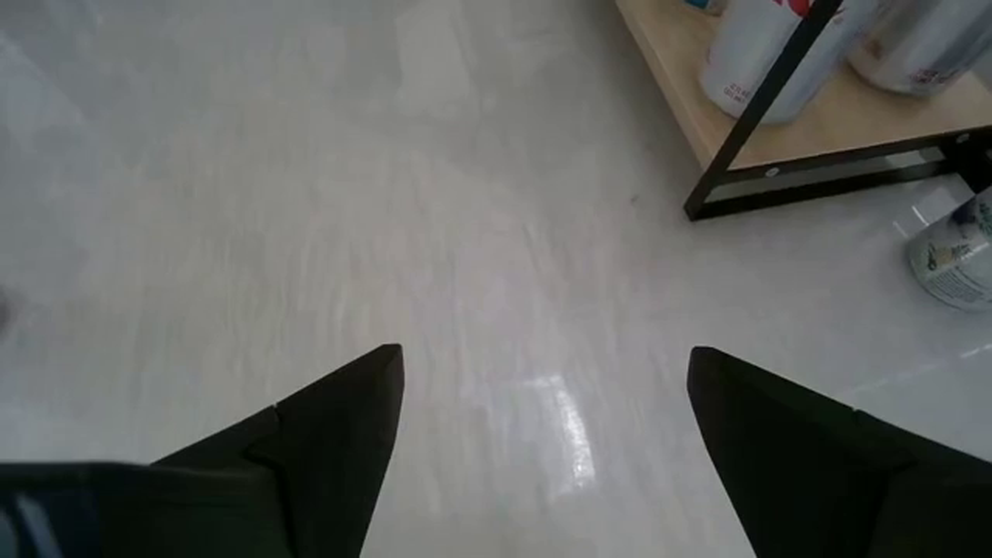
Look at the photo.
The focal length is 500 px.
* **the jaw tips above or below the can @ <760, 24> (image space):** below
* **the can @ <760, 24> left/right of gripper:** right
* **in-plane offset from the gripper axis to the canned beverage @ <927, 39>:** right: 8.6 inches, up: 3.3 inches
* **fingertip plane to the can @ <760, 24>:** 6.8 inches
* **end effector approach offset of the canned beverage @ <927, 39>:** 7.9 inches
